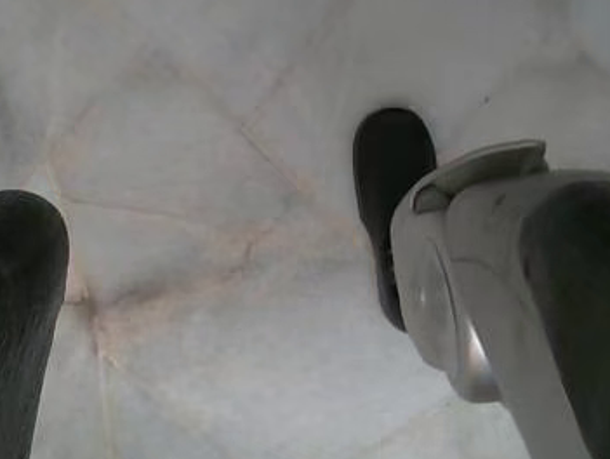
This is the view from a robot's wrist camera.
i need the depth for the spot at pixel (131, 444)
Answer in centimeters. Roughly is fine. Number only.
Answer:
64
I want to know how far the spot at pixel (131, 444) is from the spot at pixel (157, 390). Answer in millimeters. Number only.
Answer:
57
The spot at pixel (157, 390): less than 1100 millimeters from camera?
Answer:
Yep
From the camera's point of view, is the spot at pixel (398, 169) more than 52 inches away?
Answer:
Nope
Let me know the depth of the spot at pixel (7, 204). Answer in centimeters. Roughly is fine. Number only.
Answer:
9
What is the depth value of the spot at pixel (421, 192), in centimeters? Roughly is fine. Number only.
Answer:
36
